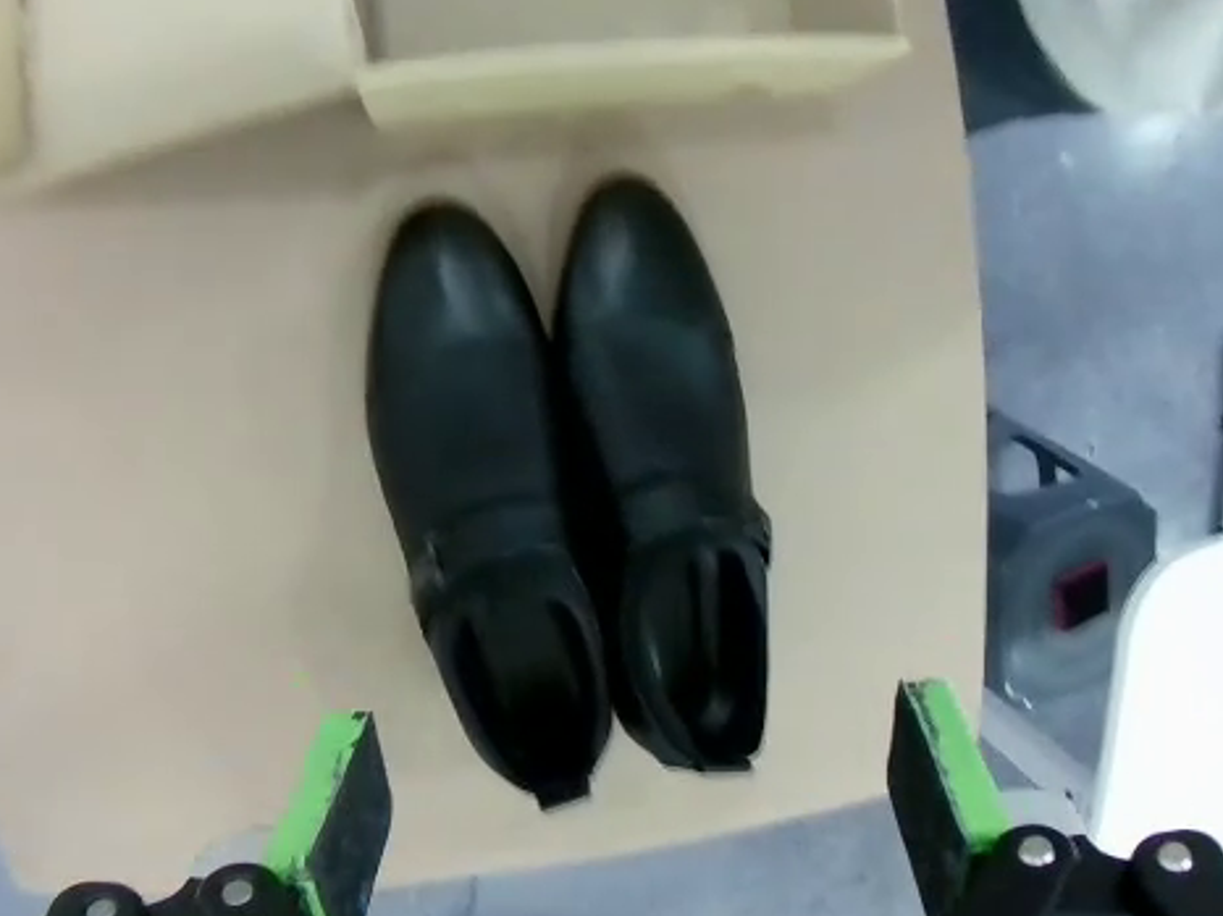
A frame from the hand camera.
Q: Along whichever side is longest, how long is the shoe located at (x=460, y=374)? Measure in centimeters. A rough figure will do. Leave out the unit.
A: 25
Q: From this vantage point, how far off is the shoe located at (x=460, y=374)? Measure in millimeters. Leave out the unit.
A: 398
